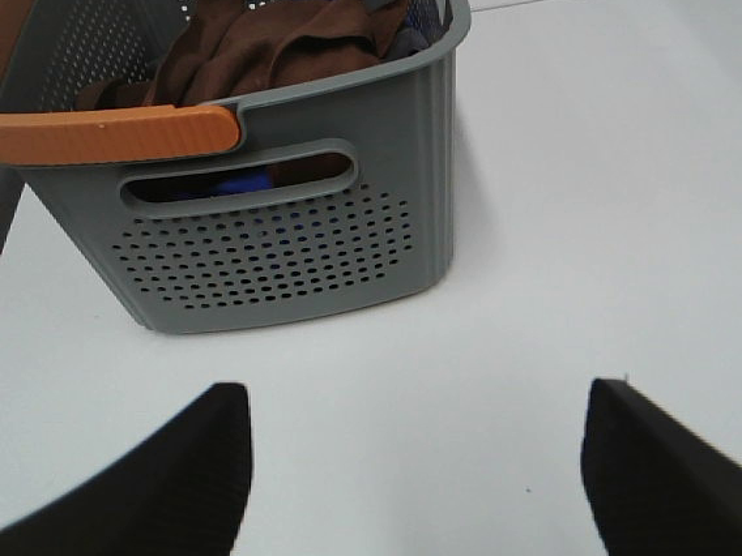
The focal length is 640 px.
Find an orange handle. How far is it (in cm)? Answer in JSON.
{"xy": [119, 132], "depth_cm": 29.0}
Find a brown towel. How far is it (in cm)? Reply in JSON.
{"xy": [302, 39], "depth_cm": 41.6}
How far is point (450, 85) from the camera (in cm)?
33.4
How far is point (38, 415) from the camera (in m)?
0.415
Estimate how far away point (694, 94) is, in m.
0.581
